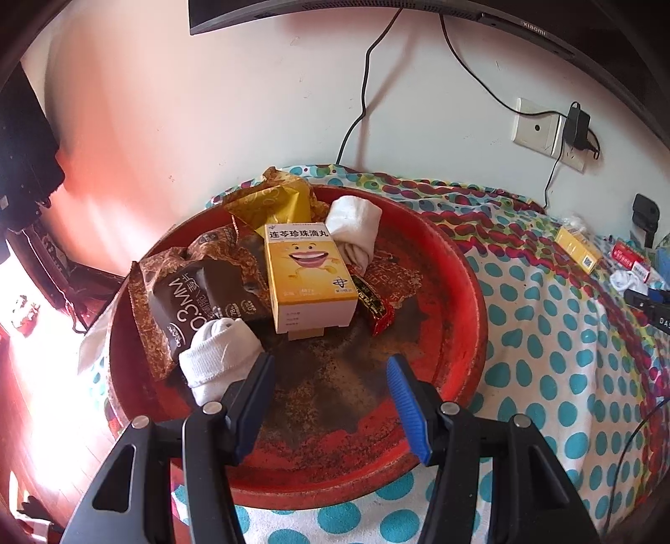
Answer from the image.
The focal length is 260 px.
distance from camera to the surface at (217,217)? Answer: about 0.292 m
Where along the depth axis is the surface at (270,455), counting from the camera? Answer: about 0.138 m
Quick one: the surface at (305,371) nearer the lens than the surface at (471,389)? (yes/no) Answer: no
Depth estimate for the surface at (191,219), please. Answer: about 0.274 m
